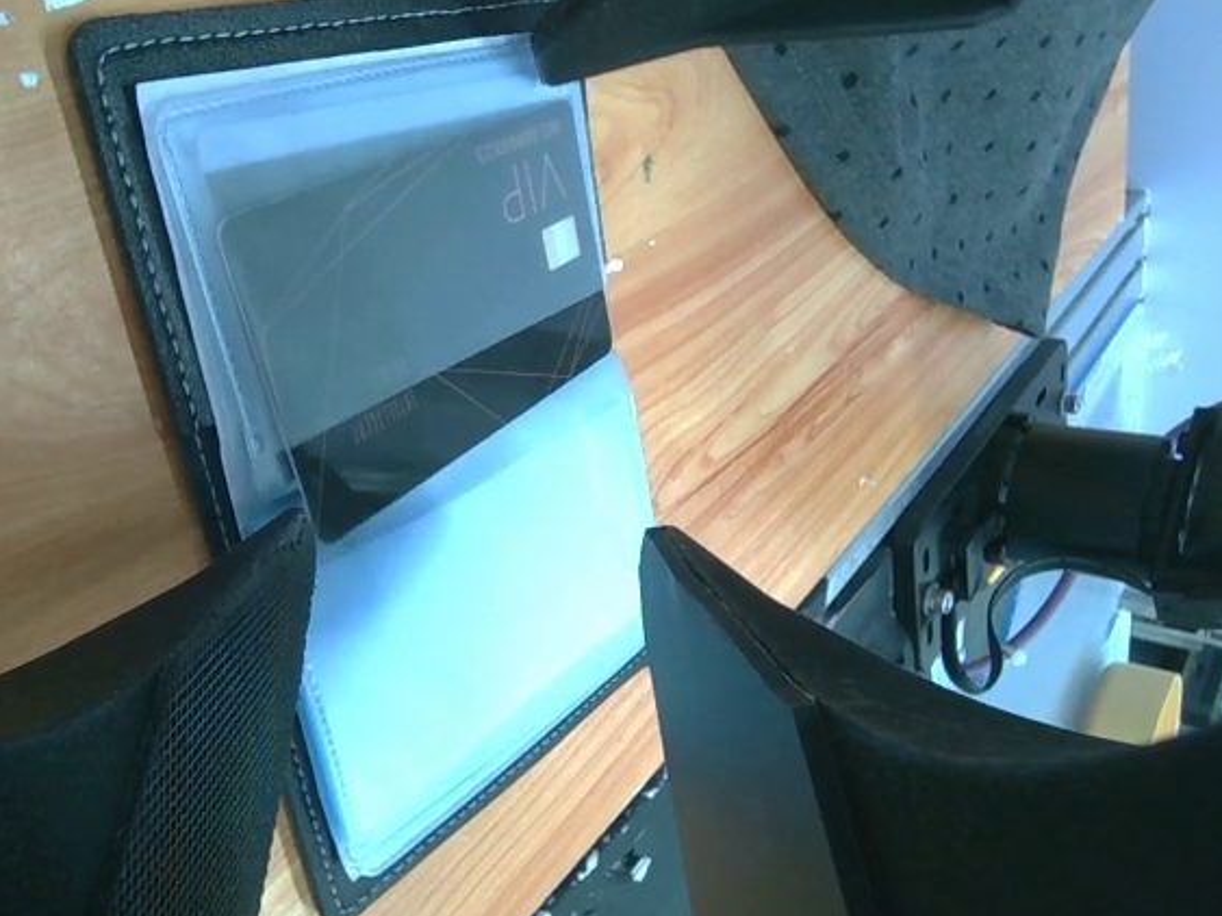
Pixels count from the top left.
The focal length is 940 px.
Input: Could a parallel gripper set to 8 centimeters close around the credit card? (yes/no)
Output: yes
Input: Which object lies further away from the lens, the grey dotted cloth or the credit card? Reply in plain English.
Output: When the grey dotted cloth and the credit card are compared by camera distance, the farther is the grey dotted cloth.
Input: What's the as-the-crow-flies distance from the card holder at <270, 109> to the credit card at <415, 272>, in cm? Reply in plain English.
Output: Going straight from the card holder at <270, 109> to the credit card at <415, 272> covers 3.7 centimeters.
